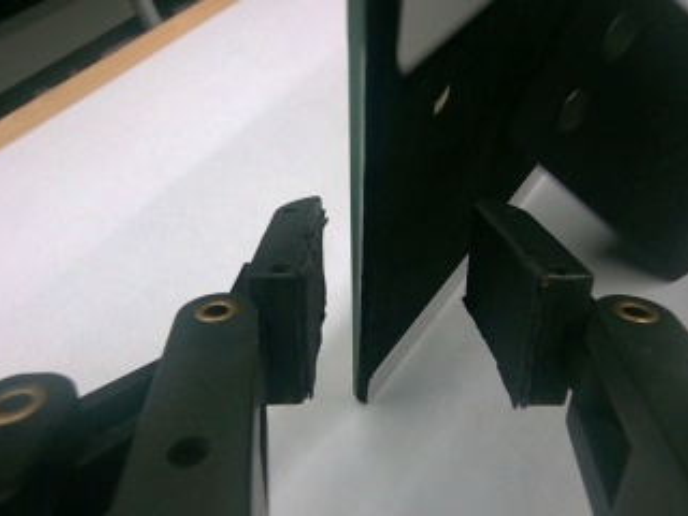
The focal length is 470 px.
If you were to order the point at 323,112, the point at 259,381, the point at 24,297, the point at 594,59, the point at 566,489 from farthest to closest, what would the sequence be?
the point at 323,112 > the point at 24,297 > the point at 566,489 > the point at 594,59 > the point at 259,381

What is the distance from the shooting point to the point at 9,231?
0.841 feet

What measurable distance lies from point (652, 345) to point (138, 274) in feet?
0.675

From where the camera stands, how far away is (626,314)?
7.1 cm

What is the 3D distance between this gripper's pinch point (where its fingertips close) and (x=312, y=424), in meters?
0.080

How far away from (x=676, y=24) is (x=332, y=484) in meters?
0.152

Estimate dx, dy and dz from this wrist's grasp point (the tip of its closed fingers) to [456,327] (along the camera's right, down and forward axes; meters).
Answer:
(0.031, 0.030, 0.061)

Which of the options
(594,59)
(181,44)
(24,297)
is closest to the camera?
(594,59)

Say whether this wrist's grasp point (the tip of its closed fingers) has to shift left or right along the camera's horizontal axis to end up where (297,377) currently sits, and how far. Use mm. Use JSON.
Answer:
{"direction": "left", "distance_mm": 19}

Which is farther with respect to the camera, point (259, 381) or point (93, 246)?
point (93, 246)

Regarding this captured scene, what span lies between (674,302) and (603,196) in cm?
6.2

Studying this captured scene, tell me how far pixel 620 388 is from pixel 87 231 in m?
0.250

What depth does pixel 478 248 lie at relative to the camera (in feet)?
0.328

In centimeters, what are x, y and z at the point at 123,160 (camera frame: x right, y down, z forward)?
(-12.9, -5.8, 28.0)

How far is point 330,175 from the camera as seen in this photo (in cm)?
23.5

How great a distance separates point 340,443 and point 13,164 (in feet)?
0.912

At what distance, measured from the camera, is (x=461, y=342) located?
0.538 feet

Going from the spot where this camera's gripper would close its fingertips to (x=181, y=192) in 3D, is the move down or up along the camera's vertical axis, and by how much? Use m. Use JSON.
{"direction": "up", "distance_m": 0.030}

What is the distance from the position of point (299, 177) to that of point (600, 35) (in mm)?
160

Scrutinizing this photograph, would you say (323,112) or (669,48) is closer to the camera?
(669,48)

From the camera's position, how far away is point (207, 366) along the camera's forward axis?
0.064 metres

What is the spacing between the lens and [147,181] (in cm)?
26.2

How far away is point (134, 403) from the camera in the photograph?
0.070 meters

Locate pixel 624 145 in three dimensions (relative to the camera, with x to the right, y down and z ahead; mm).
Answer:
(74, -30, 119)

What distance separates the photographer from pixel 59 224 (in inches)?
9.91

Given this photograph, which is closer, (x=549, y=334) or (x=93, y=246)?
(x=549, y=334)

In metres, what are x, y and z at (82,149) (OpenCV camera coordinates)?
(-0.161, -0.067, 0.296)
